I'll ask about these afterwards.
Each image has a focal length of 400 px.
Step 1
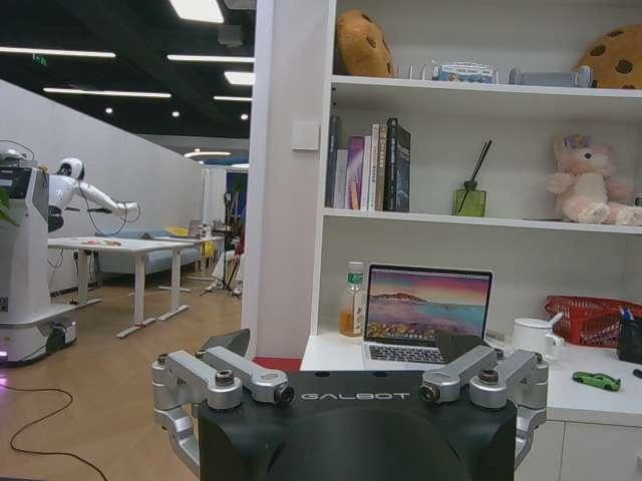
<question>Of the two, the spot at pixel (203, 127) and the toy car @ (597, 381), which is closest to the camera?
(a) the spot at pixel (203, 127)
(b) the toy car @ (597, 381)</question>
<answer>b</answer>
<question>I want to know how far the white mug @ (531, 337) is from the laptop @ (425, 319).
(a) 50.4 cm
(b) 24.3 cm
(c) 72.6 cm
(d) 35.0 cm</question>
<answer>b</answer>
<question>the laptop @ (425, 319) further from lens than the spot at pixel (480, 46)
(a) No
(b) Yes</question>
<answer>a</answer>
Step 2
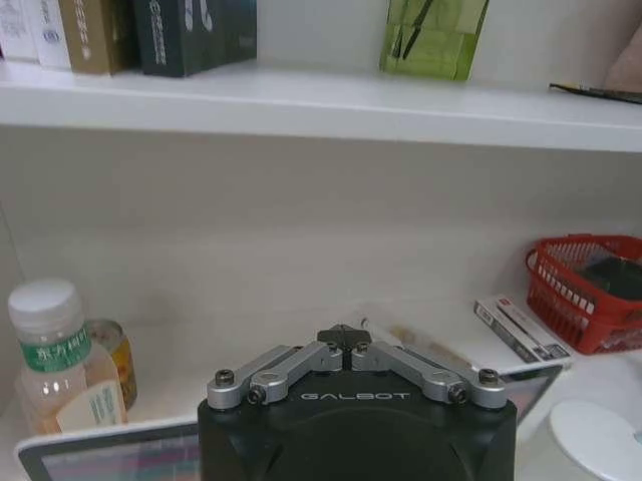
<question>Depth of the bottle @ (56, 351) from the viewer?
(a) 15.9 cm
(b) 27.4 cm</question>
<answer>b</answer>
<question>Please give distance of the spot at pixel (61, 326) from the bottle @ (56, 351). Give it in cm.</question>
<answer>2.1 cm</answer>
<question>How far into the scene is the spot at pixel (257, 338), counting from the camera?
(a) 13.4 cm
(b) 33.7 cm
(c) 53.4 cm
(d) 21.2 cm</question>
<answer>c</answer>
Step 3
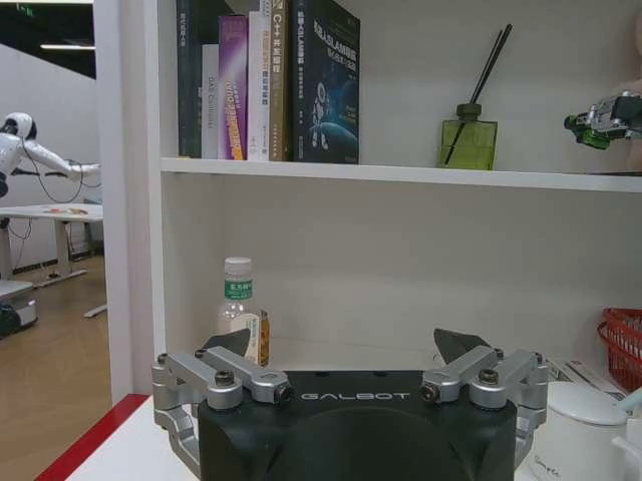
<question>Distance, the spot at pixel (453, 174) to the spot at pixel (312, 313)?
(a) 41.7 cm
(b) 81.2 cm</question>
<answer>a</answer>
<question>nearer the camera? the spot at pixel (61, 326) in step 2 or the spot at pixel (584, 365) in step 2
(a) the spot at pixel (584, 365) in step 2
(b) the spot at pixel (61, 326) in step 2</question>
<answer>b</answer>
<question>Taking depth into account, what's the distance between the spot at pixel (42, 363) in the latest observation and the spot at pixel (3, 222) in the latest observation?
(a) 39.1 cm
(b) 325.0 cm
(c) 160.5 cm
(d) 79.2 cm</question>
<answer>c</answer>
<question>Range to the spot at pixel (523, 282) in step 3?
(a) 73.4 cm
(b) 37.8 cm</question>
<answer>a</answer>
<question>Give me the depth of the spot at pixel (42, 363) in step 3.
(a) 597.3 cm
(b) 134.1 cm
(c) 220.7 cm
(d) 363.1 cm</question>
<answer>c</answer>
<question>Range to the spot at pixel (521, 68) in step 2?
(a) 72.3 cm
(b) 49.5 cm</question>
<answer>b</answer>
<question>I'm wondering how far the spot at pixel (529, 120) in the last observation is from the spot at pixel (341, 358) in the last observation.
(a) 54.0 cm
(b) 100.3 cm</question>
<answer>a</answer>
